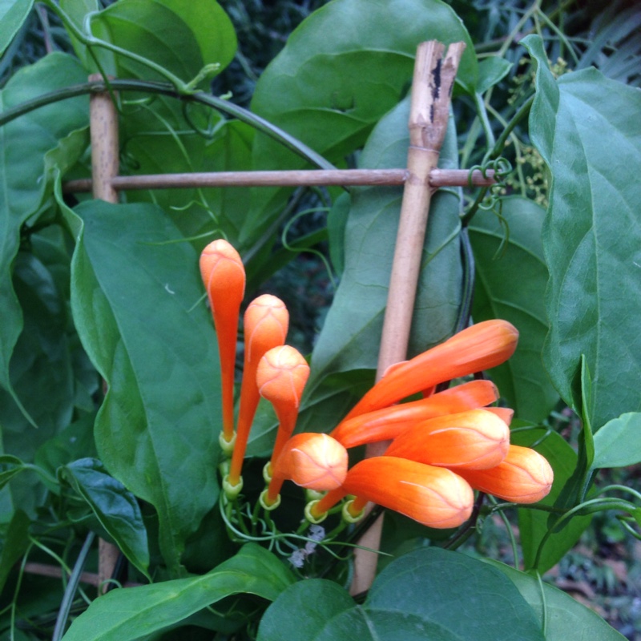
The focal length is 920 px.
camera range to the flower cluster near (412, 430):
23 centimeters.
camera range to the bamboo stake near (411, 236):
27 centimeters.
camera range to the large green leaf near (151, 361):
28 centimeters.
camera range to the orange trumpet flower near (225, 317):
25 centimeters.
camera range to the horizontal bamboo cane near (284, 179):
29 centimeters.
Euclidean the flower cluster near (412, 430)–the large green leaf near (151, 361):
9 centimeters.
